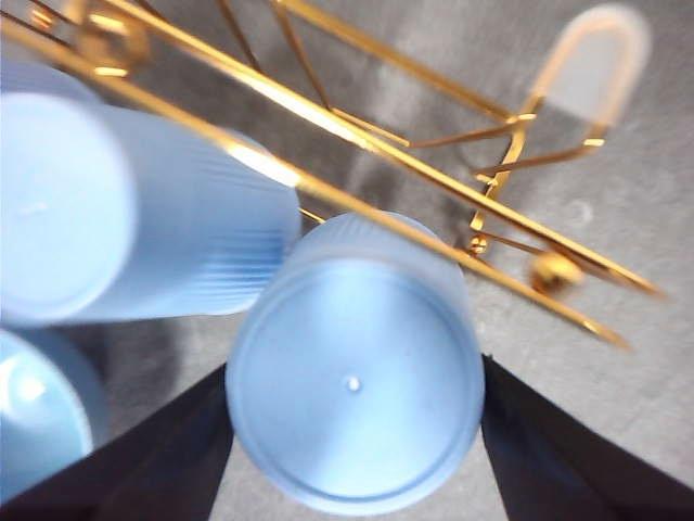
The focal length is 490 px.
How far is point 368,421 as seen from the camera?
0.102 m

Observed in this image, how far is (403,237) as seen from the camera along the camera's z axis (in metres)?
0.122

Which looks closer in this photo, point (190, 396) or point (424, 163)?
point (190, 396)

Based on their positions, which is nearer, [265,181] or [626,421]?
[265,181]

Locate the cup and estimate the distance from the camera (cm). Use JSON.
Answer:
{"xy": [354, 418], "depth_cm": 10.2}

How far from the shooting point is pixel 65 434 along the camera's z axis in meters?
0.268

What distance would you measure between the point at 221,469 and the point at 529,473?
0.065 m

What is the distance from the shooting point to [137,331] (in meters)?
0.271

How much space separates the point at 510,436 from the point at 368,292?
40mm

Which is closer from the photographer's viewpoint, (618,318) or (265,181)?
(265,181)

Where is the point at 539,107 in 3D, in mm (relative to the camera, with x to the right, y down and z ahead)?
(91, -74, 242)

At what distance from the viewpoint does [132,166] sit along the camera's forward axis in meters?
0.117

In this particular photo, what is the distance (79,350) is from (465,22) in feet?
0.872

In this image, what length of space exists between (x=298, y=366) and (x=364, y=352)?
14 mm

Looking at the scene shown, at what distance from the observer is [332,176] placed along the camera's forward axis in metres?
0.254

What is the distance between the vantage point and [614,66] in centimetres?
11.1

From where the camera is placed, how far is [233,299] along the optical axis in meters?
0.174

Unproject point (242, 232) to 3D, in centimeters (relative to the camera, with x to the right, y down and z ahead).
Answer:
(-3.6, -0.8, 15.7)
